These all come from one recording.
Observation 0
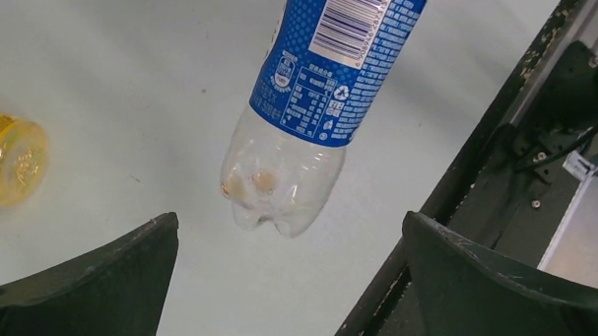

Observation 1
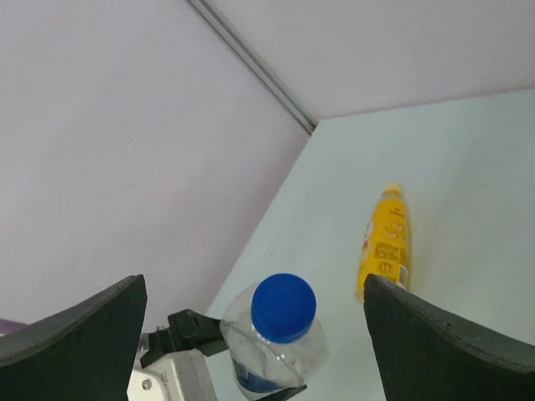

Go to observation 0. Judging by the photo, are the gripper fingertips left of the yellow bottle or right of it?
right
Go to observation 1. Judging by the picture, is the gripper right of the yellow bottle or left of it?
left
